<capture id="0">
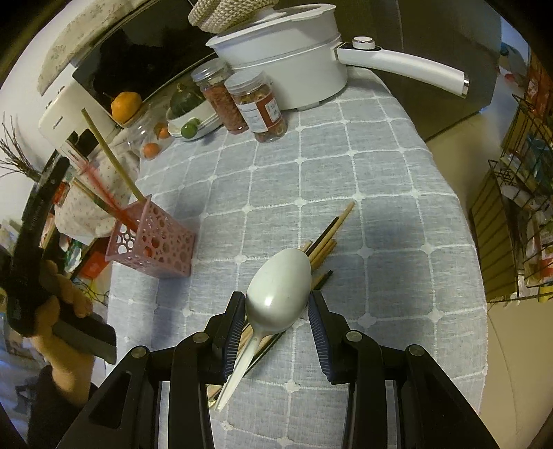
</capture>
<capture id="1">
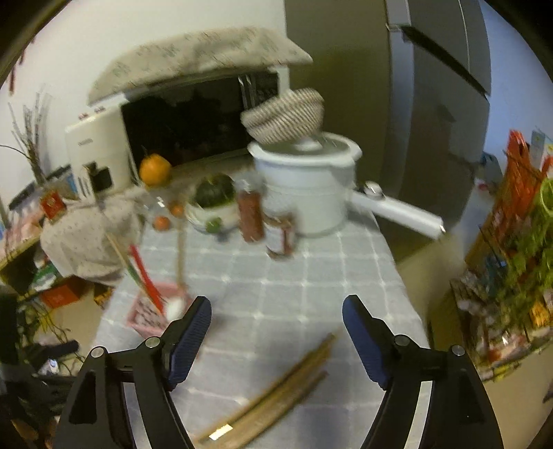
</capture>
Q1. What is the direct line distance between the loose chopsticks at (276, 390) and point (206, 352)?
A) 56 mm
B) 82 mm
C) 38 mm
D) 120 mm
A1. D) 120 mm

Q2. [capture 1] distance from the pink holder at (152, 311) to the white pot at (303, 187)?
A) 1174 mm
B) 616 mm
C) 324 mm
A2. C) 324 mm

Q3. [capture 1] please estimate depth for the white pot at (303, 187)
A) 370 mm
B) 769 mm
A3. A) 370 mm

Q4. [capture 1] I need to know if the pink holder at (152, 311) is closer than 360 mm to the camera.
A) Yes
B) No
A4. A) Yes

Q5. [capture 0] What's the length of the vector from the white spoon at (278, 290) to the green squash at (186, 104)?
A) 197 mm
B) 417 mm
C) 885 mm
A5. B) 417 mm

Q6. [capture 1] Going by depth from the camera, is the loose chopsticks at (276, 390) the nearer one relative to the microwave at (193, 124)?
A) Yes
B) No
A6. A) Yes

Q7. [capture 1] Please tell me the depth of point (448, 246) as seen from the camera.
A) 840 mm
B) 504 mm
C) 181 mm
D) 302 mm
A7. A) 840 mm

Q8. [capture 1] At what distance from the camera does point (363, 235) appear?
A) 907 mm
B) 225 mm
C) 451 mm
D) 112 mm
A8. C) 451 mm

